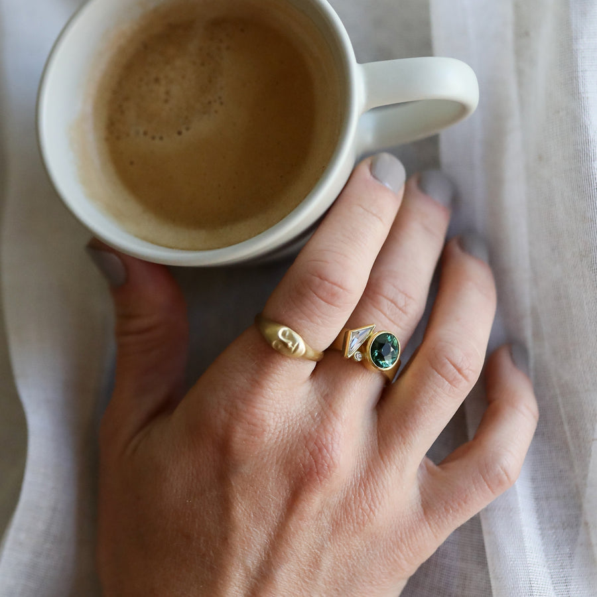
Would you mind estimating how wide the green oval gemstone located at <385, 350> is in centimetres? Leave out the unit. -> 0.9
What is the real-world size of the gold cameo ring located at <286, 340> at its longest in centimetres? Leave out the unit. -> 2.1
